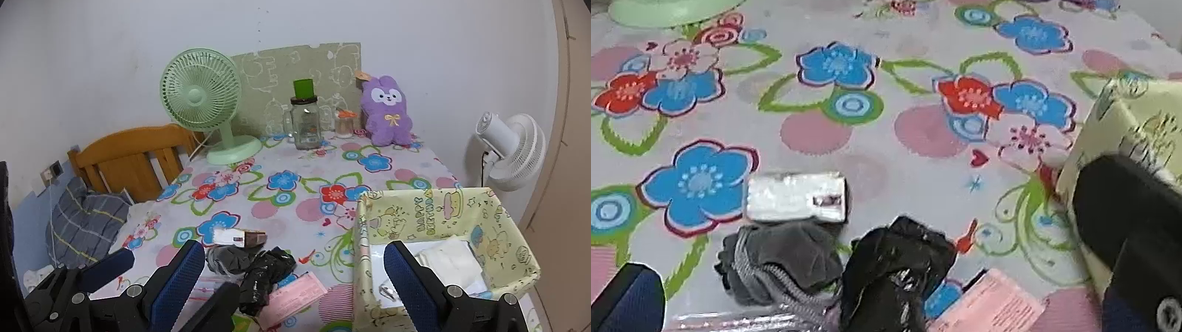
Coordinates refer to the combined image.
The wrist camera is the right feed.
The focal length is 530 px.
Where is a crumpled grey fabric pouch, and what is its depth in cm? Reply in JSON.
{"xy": [781, 266], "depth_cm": 24.4}
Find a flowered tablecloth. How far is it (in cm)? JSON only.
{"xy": [875, 112], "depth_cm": 41.5}
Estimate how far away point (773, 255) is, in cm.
24.1
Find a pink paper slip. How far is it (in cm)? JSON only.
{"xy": [987, 326], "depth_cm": 24.9}
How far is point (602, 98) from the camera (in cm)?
41.8
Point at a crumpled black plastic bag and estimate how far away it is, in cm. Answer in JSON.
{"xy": [892, 300], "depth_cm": 22.9}
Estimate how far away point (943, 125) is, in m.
0.404
